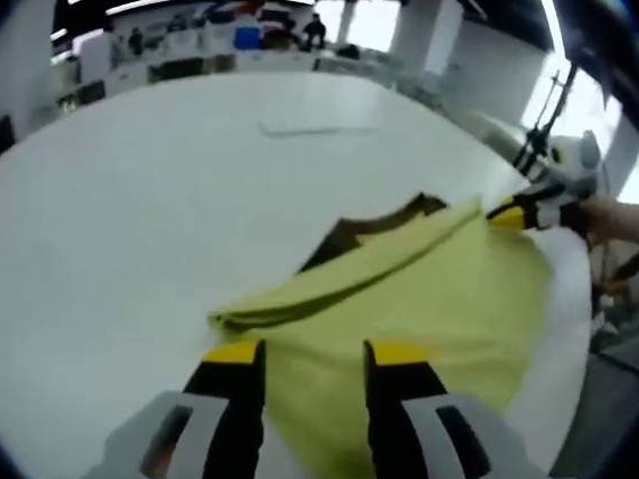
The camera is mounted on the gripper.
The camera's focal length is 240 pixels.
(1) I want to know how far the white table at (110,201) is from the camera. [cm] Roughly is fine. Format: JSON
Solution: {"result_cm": 19}
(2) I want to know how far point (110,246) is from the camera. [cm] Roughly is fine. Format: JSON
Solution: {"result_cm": 15}
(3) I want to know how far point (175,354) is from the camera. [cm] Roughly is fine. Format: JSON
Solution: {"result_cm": 12}
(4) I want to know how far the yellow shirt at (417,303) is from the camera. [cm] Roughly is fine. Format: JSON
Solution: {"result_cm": 17}
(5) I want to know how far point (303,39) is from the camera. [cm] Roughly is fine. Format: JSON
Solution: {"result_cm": 198}
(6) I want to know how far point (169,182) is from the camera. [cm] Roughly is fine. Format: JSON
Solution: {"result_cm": 22}
